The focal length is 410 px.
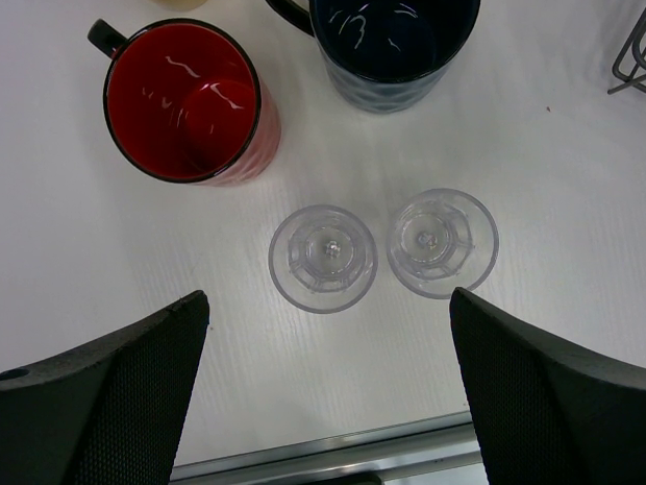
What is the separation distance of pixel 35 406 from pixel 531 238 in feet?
0.996

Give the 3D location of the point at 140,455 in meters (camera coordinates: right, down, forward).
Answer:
(-0.044, 0.051, 0.097)

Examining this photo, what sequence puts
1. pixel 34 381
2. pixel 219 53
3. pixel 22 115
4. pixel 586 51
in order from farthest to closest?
pixel 22 115
pixel 586 51
pixel 219 53
pixel 34 381

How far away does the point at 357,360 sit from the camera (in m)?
0.310

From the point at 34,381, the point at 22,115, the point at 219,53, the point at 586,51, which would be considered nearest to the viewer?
the point at 34,381

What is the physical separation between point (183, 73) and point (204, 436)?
0.271 m

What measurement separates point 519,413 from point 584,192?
0.832ft

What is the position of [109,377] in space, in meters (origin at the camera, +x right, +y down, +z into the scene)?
(-0.044, 0.028, 0.084)

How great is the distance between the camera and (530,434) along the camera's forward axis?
87mm

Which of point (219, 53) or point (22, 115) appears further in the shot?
point (22, 115)

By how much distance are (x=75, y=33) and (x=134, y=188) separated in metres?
0.124

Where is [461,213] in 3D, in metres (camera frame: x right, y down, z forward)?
(0.101, -0.021, 0.296)

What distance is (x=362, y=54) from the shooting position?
293 millimetres

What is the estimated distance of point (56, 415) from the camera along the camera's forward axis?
0.225ft

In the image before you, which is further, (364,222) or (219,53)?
(364,222)

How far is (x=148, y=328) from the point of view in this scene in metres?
0.106

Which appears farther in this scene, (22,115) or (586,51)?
(22,115)

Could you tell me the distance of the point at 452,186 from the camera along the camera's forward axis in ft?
0.970

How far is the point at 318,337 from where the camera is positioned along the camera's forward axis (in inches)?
12.26

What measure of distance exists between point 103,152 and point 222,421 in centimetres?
23.0

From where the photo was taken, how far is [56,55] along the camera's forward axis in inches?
12.35

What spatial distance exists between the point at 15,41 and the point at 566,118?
41.5cm

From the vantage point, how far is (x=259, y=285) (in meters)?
0.312
